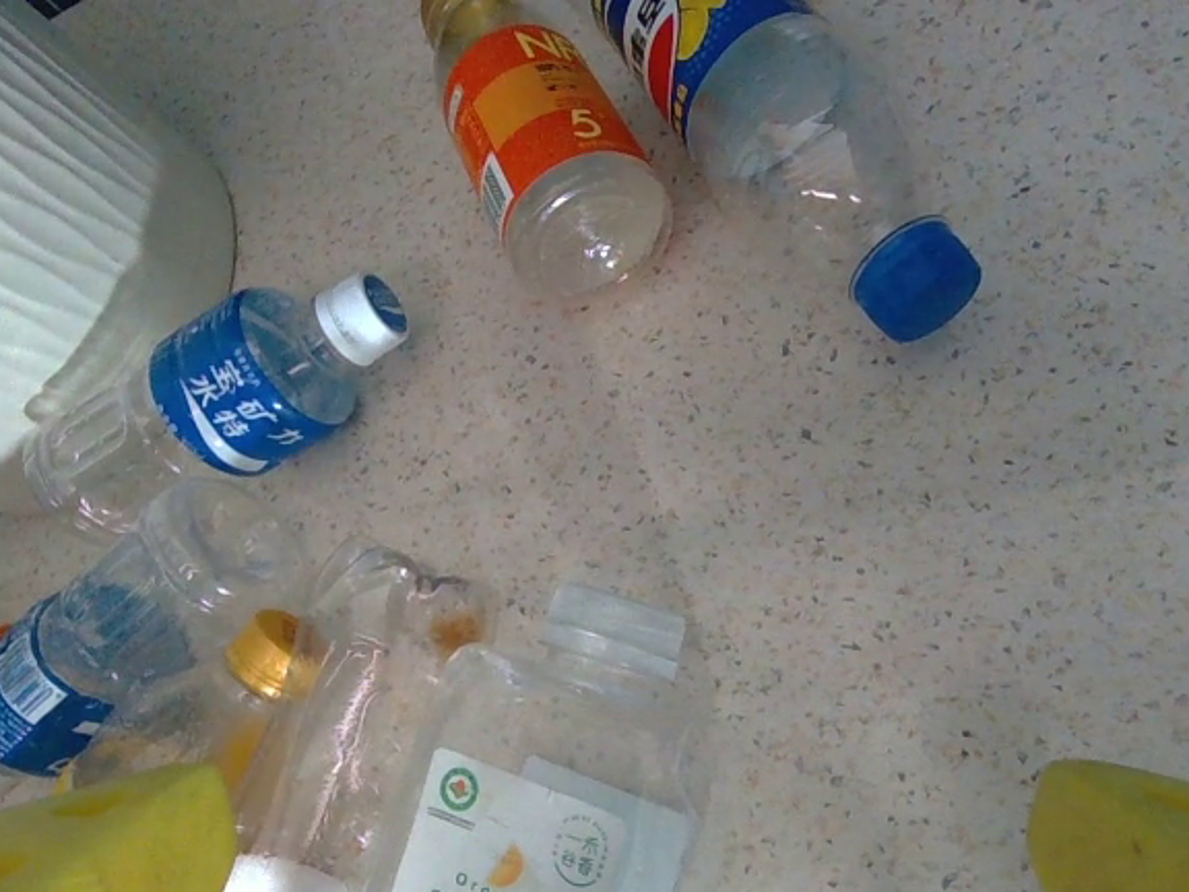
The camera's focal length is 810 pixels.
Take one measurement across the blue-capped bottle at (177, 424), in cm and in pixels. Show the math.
Actual size ≈ 16.2 cm
Endpoints: (42, 503), (396, 298)
Size in the image = sqrt((396 - 42)^2 + (503 - 298)^2) = 409 px
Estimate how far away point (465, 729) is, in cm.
22.2
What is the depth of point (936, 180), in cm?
26.5
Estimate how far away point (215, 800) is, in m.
0.091
